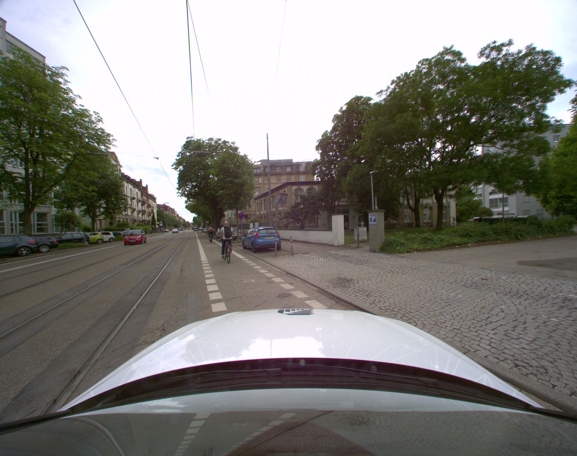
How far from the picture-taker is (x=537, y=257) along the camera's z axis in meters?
7.39

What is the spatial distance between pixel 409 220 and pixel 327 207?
15.5 meters

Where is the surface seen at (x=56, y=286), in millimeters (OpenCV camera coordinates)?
(-6395, 1589, 5857)

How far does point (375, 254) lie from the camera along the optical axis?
9.30 metres

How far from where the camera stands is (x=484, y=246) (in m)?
10.5

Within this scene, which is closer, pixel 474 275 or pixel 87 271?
pixel 474 275

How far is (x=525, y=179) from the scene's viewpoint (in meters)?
14.2

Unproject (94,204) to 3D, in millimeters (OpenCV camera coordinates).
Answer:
(-25094, -2765, 27312)

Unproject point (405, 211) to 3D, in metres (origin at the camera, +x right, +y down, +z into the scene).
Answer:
(17.72, -2.40, 33.86)

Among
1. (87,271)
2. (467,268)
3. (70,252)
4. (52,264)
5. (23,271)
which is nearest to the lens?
(467,268)

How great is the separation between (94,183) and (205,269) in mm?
30897

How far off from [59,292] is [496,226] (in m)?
19.4

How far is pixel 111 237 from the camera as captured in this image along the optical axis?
1151 inches

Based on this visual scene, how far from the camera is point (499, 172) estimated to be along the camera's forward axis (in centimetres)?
1348

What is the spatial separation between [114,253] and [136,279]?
395 inches

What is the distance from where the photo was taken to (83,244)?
21495 millimetres

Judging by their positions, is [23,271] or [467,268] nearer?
[467,268]

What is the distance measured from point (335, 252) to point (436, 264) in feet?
14.5

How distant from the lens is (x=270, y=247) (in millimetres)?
13162

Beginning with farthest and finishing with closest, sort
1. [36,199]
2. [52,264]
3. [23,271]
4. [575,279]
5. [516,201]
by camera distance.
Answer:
[516,201]
[36,199]
[52,264]
[23,271]
[575,279]

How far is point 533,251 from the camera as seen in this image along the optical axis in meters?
8.86

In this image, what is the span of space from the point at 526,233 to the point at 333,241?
503 inches
